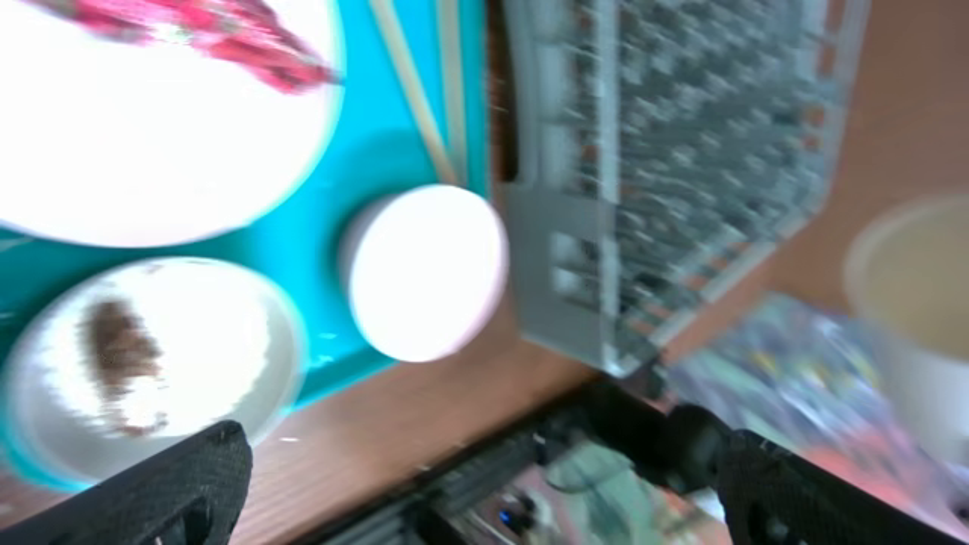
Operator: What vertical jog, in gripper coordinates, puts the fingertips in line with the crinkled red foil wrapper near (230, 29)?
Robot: Up 7.5 centimeters.
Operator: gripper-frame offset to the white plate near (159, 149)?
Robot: Left 16.2 centimeters, up 2.2 centimeters and forward 17.3 centimeters.
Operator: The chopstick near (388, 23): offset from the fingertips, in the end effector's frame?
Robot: Left 6.1 centimeters, up 7.8 centimeters and forward 26.9 centimeters.
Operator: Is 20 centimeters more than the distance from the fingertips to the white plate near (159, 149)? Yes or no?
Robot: No.
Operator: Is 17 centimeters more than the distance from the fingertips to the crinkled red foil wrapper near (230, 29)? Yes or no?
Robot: No.
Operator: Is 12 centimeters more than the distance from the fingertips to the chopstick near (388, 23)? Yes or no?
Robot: No.
